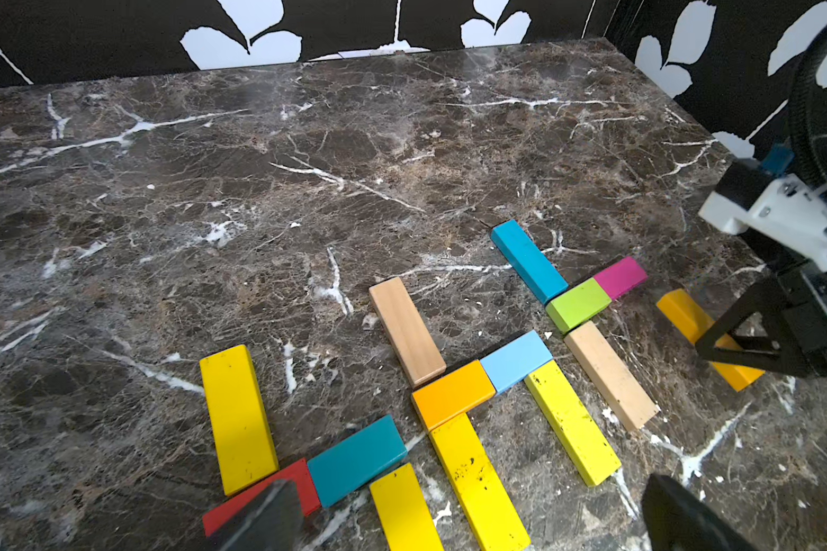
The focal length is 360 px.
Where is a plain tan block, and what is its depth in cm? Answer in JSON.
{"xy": [407, 331], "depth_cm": 29.4}
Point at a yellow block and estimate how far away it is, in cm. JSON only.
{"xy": [240, 416], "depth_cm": 23.9}
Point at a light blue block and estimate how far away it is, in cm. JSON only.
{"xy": [517, 362], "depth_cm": 29.9}
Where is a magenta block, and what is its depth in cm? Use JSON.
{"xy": [621, 276], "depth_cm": 36.9}
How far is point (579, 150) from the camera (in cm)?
49.1
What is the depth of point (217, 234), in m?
0.32
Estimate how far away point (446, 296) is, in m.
0.33
